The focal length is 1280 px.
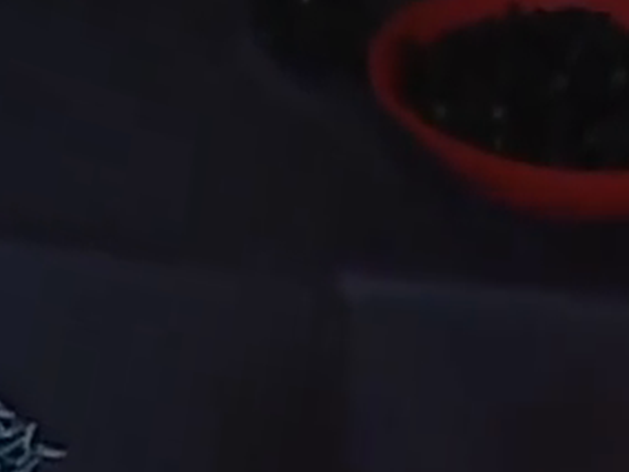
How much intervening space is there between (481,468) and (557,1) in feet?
1.111

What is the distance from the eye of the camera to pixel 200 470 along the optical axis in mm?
675

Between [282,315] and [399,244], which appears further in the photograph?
[399,244]

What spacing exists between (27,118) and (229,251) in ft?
0.642

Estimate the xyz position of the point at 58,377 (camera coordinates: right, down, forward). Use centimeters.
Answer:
(-12.3, 7.0, 65.6)

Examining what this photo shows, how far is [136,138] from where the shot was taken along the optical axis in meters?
1.060

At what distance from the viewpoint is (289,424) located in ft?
2.178

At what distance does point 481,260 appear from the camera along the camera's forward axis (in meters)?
0.998

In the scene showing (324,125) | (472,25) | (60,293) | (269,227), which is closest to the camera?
(60,293)

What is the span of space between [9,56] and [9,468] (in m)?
0.597

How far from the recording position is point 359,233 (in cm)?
100.9

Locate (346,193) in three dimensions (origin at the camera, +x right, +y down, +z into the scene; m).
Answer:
(0.025, -0.032, 0.982)

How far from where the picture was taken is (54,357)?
0.652 m

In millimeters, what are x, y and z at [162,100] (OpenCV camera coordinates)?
(-116, -105, 1042)

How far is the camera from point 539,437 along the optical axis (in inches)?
26.13

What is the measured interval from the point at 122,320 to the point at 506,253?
42.2 cm

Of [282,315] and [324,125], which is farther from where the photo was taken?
[324,125]

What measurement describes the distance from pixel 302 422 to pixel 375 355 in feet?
0.168

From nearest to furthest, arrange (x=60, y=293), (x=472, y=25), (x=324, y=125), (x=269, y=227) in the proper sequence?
(x=60, y=293) → (x=472, y=25) → (x=324, y=125) → (x=269, y=227)

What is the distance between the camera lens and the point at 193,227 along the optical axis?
1.081 metres

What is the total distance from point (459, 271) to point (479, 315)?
338 mm

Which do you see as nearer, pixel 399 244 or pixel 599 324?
pixel 599 324

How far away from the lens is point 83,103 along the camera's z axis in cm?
107.7
